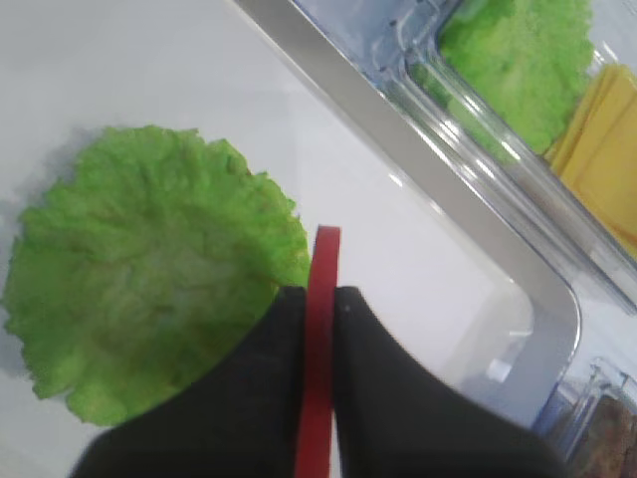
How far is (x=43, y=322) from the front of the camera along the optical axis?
7.14 inches

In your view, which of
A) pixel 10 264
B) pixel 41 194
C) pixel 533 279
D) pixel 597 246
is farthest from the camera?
pixel 533 279

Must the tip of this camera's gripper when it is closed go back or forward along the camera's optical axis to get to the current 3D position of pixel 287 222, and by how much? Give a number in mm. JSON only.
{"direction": "forward", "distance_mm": 93}

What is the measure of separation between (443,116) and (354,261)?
0.085 meters

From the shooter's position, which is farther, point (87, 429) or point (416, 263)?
point (416, 263)

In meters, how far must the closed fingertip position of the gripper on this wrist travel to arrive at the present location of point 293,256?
0.095

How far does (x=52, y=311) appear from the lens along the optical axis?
18.3cm

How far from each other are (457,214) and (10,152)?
0.215 m

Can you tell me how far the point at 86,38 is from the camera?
211 millimetres

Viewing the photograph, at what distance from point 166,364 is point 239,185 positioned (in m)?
0.079

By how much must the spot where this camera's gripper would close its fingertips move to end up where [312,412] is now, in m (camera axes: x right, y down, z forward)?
(-0.002, 0.018, -0.012)

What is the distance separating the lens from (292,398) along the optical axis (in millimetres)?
84

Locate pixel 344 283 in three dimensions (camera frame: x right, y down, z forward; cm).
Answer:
(1.2, 3.1, 25.0)

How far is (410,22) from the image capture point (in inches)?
7.88

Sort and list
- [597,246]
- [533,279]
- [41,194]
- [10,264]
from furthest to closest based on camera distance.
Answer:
[533,279] > [597,246] > [41,194] > [10,264]

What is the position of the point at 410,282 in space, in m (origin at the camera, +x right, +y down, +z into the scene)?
(0.048, 0.032, 0.263)

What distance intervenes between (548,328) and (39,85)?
28.7cm

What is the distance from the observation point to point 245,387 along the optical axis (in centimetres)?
7.2

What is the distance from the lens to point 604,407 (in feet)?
0.769

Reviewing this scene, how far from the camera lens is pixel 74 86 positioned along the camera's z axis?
20.8 cm

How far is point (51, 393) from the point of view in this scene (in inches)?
7.15

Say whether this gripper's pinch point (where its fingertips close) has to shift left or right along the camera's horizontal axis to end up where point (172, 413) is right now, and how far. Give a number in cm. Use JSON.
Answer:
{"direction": "left", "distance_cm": 1.9}

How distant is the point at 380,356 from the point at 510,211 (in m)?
0.187

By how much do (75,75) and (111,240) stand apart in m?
0.076

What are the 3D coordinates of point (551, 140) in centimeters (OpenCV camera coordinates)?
(12.3, -4.4, 26.2)

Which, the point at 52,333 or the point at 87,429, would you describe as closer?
the point at 52,333

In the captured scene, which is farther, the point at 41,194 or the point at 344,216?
the point at 344,216
